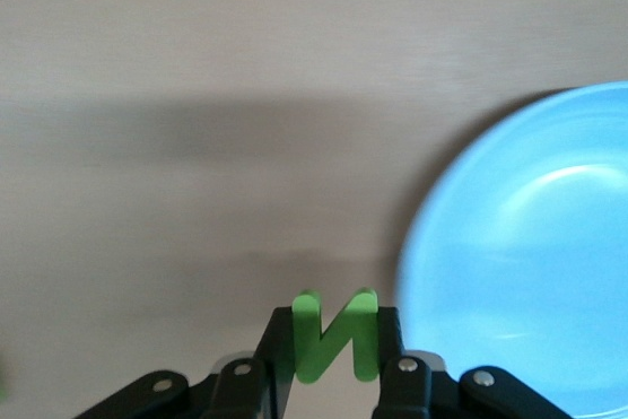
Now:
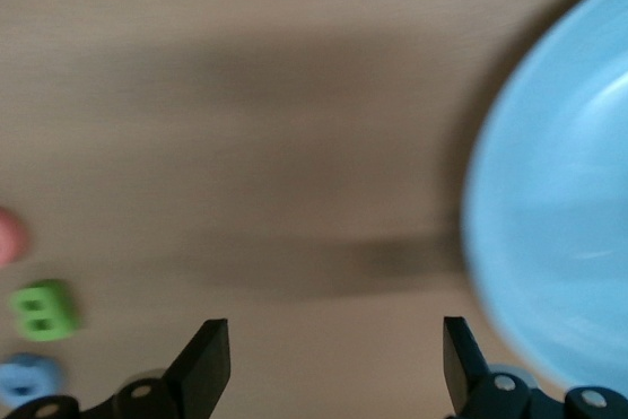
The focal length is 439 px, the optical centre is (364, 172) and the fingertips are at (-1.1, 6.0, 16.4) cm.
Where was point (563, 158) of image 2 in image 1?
[490, 230]
